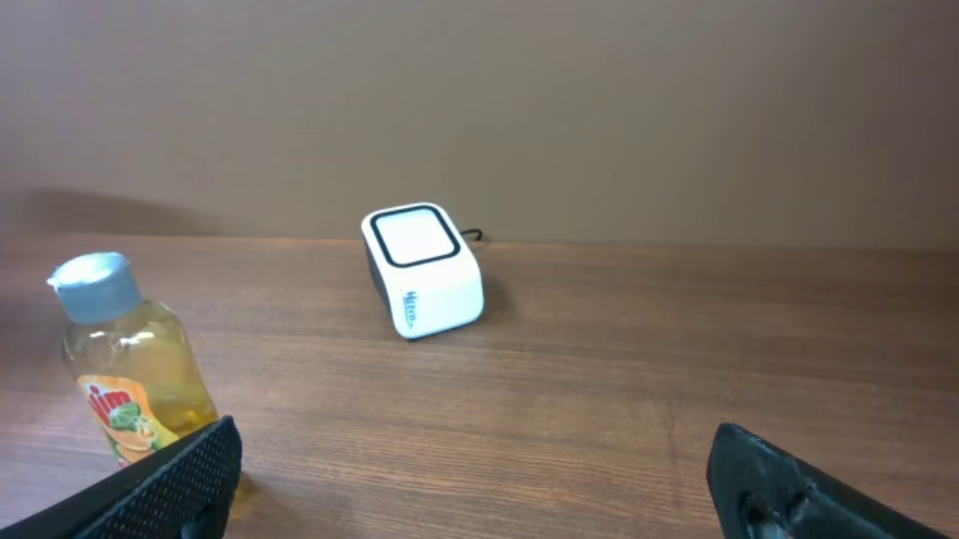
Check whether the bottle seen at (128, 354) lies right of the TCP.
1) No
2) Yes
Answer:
1) No
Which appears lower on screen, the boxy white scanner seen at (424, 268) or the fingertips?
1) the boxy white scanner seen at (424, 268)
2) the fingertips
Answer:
2) the fingertips
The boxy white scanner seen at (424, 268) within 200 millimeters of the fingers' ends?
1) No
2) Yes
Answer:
1) No
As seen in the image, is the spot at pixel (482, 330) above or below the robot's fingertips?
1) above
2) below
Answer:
1) above
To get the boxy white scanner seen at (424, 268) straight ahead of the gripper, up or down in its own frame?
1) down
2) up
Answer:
1) down
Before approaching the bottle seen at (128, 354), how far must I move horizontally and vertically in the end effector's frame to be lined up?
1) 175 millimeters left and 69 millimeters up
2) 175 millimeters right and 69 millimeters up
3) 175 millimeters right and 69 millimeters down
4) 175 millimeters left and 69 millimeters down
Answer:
4) 175 millimeters left and 69 millimeters down
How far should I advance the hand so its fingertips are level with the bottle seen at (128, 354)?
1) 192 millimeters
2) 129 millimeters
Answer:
2) 129 millimeters
